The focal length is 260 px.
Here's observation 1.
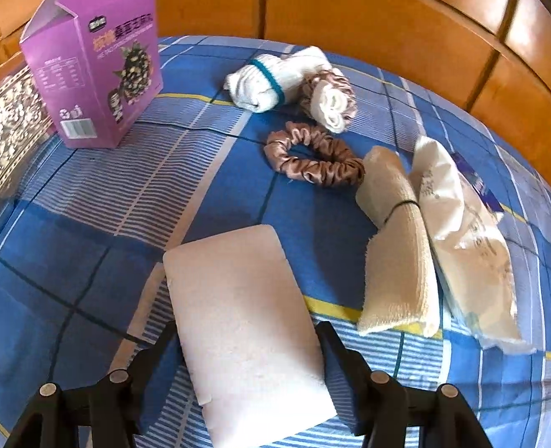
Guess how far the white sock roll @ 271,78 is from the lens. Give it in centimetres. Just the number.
18.8
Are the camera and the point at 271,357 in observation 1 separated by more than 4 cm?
Yes.
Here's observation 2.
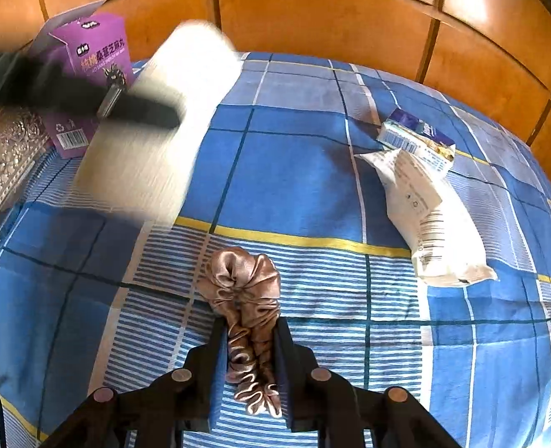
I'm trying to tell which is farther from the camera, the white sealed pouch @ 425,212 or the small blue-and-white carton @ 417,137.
small blue-and-white carton
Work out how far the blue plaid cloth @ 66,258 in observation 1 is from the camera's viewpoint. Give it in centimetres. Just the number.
11.6
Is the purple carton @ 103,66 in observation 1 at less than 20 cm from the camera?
Yes.
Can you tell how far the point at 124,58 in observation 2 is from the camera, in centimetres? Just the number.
19.5
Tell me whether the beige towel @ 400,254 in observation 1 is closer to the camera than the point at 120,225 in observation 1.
Yes.
